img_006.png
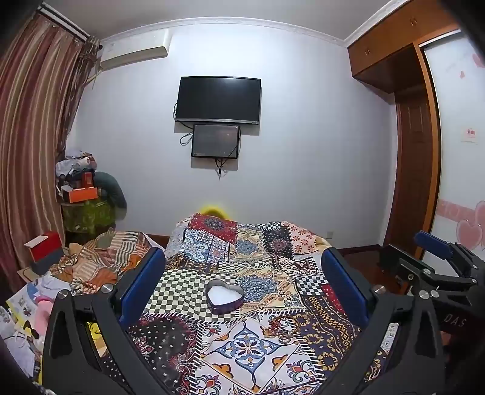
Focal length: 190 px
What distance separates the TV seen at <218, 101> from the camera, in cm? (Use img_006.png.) 145.7
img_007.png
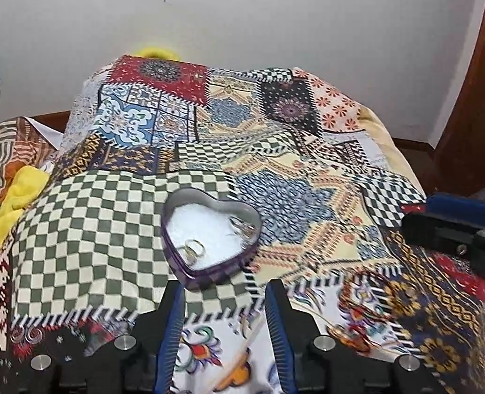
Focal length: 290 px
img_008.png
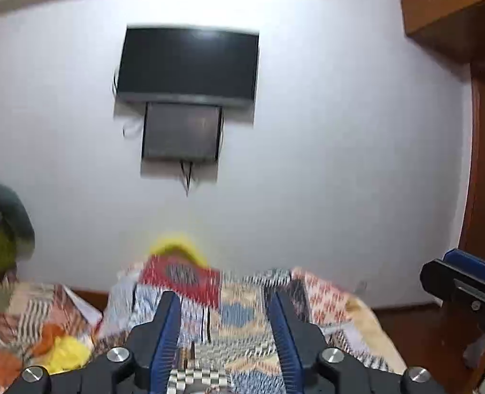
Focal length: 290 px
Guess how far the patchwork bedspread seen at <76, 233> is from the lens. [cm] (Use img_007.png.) 25.1
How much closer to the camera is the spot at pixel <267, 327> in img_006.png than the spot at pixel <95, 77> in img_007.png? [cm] 27.9
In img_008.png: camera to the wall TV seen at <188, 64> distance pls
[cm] 143.0
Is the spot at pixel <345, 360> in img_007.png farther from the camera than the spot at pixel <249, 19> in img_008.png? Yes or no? No.
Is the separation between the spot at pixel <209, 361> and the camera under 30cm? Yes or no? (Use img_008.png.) No.
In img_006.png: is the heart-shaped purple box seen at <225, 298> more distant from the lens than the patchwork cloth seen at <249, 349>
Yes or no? Yes.
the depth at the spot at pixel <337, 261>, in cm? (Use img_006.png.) 9.2
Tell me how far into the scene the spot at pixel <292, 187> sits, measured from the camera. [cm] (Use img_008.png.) 166.6
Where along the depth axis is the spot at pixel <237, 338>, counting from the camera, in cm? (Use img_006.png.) 27.9
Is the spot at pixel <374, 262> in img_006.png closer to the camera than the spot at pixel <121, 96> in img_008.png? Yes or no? No.
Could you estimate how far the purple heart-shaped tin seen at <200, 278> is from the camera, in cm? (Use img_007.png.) 24.6
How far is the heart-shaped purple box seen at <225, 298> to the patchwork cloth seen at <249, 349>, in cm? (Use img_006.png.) 18.1
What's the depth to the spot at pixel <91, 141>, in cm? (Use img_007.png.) 40.0
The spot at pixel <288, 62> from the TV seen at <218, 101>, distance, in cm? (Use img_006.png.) 83.9
